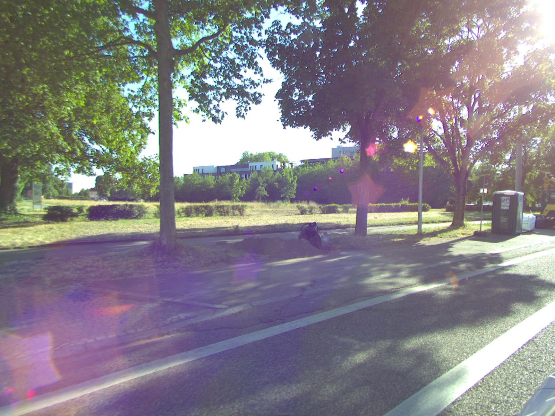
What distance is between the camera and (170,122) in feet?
26.6

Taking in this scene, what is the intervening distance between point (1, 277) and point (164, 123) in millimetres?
4220

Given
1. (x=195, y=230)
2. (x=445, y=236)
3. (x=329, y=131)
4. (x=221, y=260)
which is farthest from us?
(x=445, y=236)

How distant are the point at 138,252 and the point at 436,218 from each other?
2209 cm

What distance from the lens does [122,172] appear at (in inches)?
709

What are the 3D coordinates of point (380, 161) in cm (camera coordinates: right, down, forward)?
(560, -242, 1865)

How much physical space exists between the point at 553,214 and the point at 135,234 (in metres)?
26.4

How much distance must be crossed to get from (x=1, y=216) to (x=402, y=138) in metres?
19.5

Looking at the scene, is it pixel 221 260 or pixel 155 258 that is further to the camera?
pixel 221 260

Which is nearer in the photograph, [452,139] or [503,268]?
[503,268]

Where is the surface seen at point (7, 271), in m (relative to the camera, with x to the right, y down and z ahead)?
(-5.17, 1.16, 6.70)

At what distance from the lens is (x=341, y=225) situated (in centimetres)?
1801

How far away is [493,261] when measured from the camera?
31.6 ft

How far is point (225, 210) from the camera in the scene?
70.7 ft

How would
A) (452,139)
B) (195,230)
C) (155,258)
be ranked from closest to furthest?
1. (155,258)
2. (195,230)
3. (452,139)

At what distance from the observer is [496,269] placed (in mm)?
8369

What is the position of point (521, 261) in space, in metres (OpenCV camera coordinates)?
(6.84, 1.44, 9.53)

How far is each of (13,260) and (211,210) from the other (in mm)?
13679

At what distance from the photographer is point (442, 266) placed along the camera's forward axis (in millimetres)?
8611

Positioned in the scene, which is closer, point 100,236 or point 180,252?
point 180,252

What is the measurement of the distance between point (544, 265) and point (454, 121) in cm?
1197

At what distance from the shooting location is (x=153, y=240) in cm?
836

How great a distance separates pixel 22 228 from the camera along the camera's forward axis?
1197 centimetres
